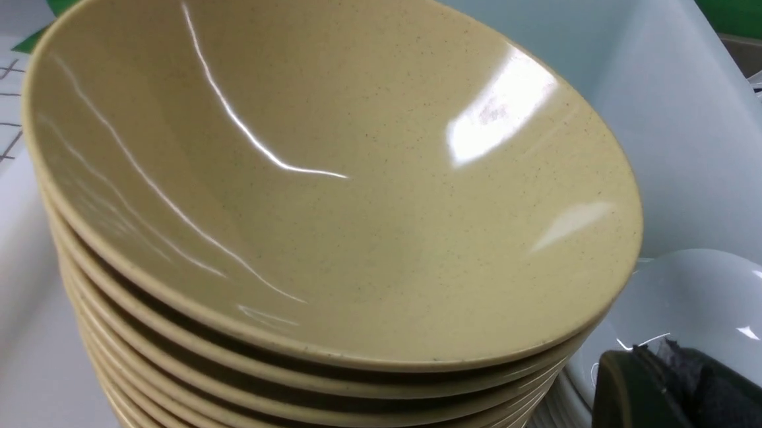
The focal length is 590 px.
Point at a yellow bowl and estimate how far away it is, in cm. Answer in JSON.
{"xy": [330, 167], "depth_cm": 30.4}
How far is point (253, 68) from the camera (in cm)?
28.1
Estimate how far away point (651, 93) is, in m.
0.501
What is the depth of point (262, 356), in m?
0.154
